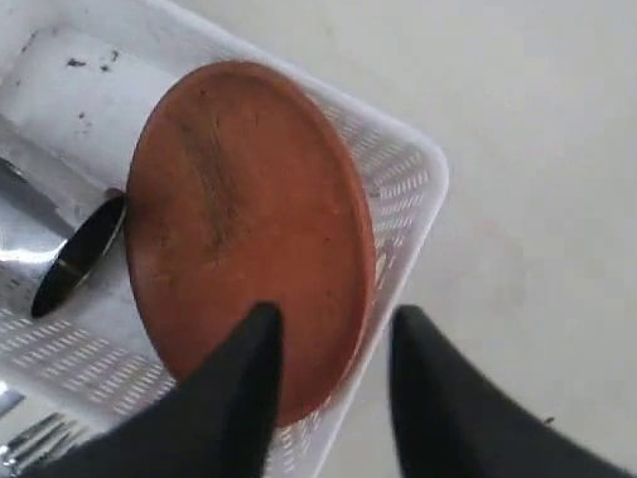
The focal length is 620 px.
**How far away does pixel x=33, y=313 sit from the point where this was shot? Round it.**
26 centimetres.

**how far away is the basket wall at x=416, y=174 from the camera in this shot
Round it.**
32 centimetres.

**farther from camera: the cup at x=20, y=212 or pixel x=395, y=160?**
Pixel x=395, y=160.

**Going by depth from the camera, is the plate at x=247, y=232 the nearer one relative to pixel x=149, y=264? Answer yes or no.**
Yes.

